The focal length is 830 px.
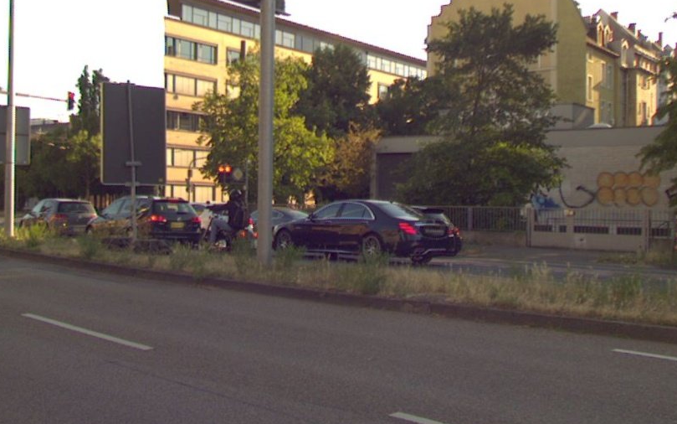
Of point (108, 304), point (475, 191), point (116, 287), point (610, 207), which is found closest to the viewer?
point (108, 304)

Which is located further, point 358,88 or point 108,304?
point 358,88

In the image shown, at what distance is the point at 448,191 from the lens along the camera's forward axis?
3159cm

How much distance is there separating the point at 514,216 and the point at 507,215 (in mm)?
744

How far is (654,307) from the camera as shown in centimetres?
956

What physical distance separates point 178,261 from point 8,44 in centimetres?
1145

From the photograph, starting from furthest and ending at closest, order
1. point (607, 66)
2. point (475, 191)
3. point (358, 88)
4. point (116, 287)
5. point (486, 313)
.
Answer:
point (607, 66), point (358, 88), point (475, 191), point (116, 287), point (486, 313)

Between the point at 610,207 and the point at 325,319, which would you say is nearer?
the point at 325,319

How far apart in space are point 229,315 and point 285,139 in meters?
30.5

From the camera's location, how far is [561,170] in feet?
109

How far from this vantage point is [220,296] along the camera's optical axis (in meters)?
12.3

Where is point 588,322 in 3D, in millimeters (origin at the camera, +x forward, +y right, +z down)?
(9019, 2569, 1103)

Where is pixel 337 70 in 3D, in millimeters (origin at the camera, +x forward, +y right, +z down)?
(56260, -117, -9275)

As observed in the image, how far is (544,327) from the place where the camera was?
935 cm

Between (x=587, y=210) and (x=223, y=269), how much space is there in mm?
30285

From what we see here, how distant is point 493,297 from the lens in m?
10.3

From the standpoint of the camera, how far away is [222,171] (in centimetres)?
4402

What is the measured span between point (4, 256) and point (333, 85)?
123 feet

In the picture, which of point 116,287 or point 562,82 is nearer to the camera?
point 116,287

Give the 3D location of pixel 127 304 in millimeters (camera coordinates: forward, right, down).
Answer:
(11366, -2926, 1243)

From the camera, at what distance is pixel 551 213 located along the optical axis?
4170 cm

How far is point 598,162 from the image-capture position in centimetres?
4050

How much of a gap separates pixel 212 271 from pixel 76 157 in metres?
62.1
